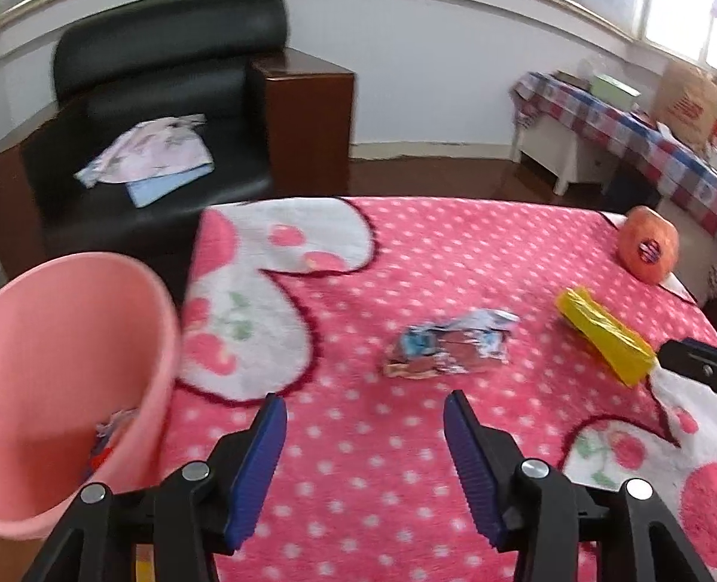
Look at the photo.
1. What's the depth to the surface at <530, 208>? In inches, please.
Around 14.5in.
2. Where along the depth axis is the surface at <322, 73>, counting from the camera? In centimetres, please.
Around 64.1cm.
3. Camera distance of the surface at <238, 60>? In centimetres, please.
Around 96.1cm.
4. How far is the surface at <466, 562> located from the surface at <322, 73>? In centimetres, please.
Around 76.7cm.
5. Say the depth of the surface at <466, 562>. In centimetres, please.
Around 13.9cm.
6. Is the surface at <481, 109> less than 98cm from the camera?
No.
